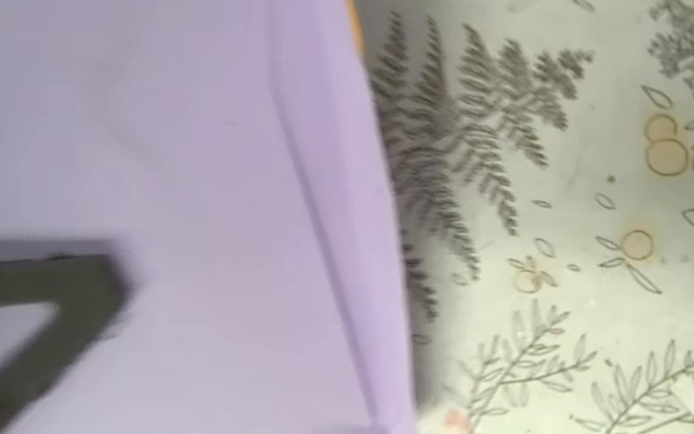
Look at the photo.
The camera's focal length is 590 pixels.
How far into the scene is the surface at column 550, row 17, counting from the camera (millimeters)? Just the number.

162

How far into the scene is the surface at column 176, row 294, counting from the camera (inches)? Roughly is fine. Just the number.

7

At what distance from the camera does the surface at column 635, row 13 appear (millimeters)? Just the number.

149

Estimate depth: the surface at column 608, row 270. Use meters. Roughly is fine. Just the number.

0.15

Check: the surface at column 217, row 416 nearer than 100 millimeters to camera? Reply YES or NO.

NO

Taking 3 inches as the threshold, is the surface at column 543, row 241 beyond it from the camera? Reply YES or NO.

YES

